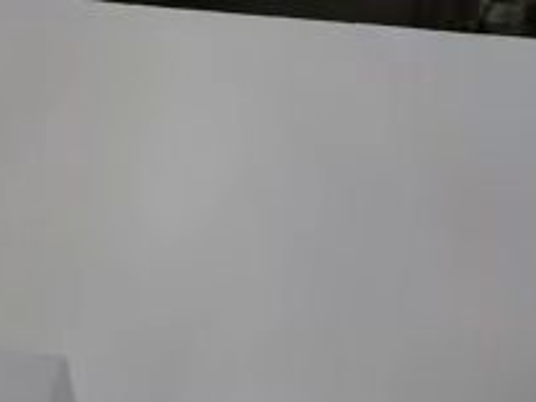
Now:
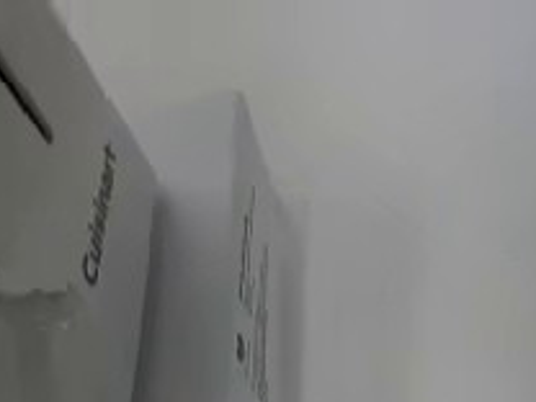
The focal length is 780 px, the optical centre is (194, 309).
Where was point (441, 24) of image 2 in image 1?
[234, 259]
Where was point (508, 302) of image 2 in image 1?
out of view
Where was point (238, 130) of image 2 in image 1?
[51, 371]
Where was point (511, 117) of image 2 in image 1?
[278, 361]
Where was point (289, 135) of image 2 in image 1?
[97, 338]
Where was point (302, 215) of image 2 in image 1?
out of view
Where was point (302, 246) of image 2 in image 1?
out of view
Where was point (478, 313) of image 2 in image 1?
out of view
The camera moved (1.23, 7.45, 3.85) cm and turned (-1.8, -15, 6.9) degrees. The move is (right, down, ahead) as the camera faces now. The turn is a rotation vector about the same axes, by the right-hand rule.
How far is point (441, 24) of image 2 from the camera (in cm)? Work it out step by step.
Match in image 1: (234, 259)
Lens distortion: small
Without the rotation = (234, 259) rotated by (1.8, 15, -6.9) degrees = (438, 214)
Shift in y = 214 - 24 = 190 px
Pixels from centre = 214 - 309 = -95 px
Depth = (focal length * move down - pixels from centre * move ahead) / shift = (780 * 7.45 - (-95) * 3.85) / 190 = (5811 - (-365.75)) / 190 = 6176.75 / 190 = 32.5 cm
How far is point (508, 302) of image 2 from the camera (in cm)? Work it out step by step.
Match in image 1: out of view, so can't triangulate
Depth ~ 25.6 cm
